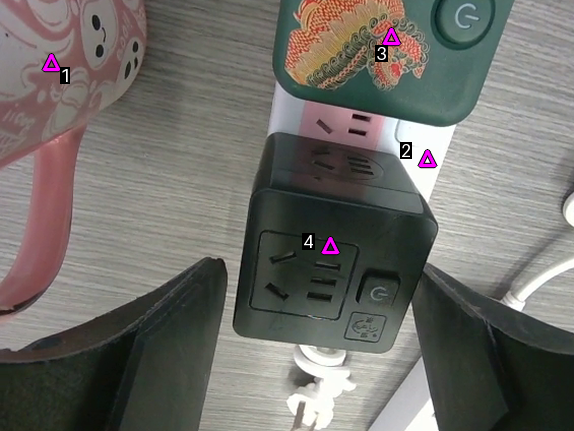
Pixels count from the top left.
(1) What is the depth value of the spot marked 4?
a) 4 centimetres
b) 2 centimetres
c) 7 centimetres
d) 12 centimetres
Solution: d
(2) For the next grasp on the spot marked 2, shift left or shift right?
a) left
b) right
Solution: b
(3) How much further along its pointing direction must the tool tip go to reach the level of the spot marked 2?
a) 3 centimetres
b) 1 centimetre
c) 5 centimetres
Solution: c
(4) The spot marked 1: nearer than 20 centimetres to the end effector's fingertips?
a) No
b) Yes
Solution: b
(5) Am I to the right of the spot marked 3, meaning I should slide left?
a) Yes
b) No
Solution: b
